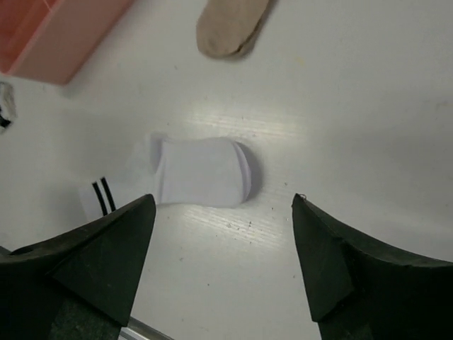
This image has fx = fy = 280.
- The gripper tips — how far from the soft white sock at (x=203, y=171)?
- ~206mm
